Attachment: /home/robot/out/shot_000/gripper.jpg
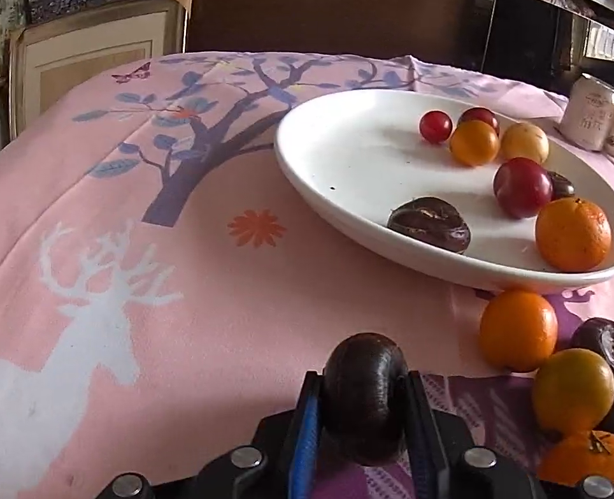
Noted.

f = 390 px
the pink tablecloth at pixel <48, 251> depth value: 19.9 centimetres
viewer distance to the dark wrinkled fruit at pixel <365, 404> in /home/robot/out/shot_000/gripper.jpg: 10.1 centimetres
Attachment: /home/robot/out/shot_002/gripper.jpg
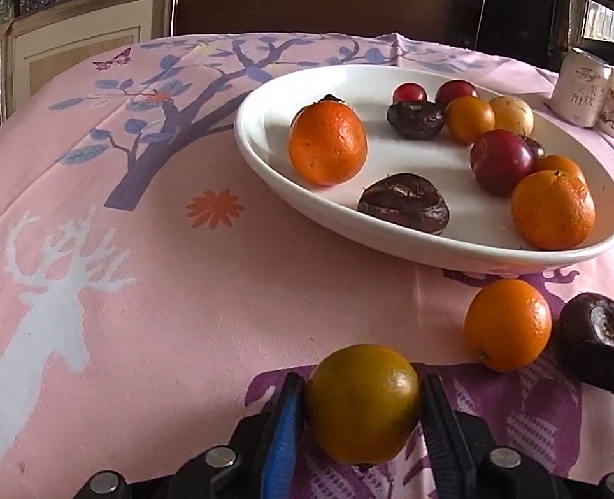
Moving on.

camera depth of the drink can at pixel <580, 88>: 34.6 centimetres
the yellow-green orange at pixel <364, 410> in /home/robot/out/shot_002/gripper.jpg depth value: 9.9 centimetres
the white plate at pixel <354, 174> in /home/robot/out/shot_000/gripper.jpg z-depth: 26.2 centimetres
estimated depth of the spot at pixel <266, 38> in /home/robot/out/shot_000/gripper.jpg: 102.0 centimetres
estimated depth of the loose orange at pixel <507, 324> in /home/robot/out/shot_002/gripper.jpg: 12.8 centimetres
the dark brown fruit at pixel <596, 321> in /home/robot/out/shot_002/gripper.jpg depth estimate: 13.4 centimetres
